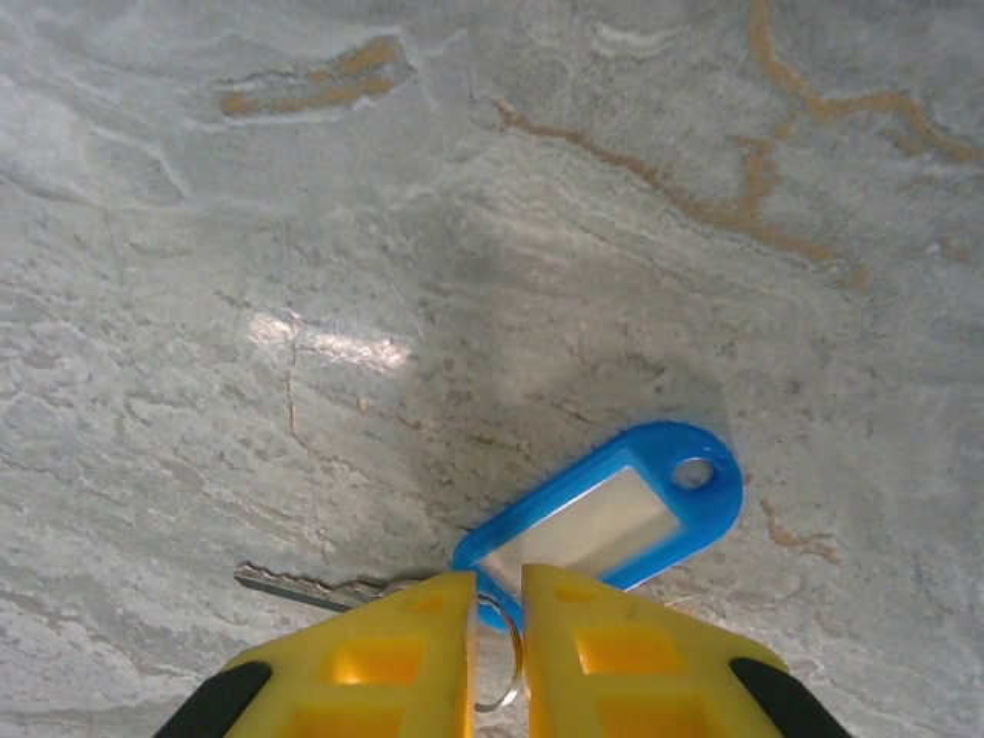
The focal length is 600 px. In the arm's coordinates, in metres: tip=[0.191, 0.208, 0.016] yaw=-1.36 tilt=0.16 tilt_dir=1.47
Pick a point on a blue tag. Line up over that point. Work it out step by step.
Blue tag: pixel (651, 498)
Spot straight below the gripper: (503, 582)
Error right in the image ≈ 0.021 m
Error up in the image ≈ 0.018 m
Image right, in the arm's axes = (cos(yaw), sin(yaw)) = (cos(-1.36), sin(-1.36)) = (0.209, -0.978)
Image up, in the arm's axes = (-sin(yaw), cos(yaw)) = (0.978, 0.209)
Move = error right × image right + error up × image up = 0.021 × (0.209, -0.978) + 0.018 × (0.978, 0.209) = (0.022, -0.017) m
Target = tip + move = (0.191, 0.208) + (0.022, -0.017) = (0.213, 0.191) m
Distance to move = √(0.022² + (-0.017)²) = 0.028 m
Lined up before the move (within 0.02 m)? 0.028 ≥ 0.02, so no
